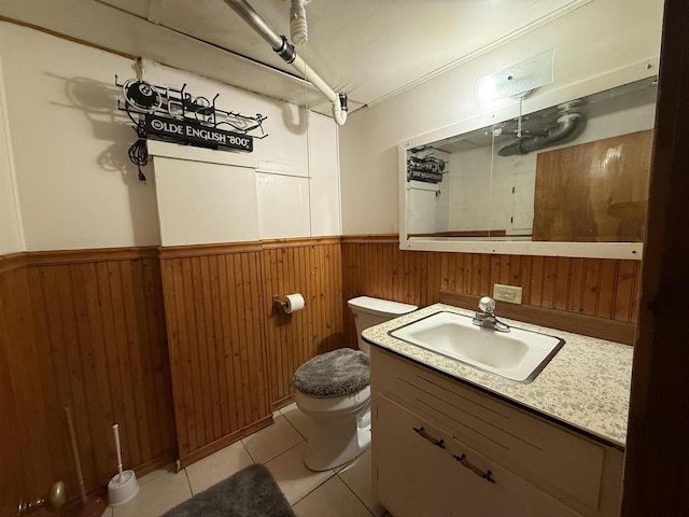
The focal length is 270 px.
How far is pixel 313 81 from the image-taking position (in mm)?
1472

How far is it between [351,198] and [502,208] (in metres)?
1.08

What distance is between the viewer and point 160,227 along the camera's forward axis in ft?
4.43

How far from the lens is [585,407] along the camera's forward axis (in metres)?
0.68

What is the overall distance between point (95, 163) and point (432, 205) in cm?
178

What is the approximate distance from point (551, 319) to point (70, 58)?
2.44 meters

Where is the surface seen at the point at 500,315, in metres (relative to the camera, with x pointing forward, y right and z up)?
(1.34, 0.78, -0.29)

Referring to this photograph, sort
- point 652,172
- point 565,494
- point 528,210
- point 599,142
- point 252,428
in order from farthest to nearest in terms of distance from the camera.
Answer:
point 252,428 → point 528,210 → point 599,142 → point 565,494 → point 652,172

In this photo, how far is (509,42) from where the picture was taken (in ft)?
4.04

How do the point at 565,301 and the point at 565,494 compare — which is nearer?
the point at 565,494

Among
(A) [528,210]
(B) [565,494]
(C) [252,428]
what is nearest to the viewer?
(B) [565,494]

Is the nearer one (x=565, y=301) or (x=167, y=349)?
(x=565, y=301)

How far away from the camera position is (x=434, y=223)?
165cm

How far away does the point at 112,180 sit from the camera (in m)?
1.30

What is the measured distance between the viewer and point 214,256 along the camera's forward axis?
4.99 feet

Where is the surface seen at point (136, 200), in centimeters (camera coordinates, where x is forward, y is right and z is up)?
(137, -107, 30)

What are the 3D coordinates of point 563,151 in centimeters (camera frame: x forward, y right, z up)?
(116, 96, 47)

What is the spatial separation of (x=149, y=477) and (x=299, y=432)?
0.81 metres

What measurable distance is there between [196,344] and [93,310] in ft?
1.60

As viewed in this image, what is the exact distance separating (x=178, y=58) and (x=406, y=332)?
1.77m

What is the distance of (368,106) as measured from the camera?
1889 millimetres

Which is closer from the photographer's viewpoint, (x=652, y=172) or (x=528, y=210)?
(x=652, y=172)

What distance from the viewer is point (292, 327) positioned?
1969 millimetres
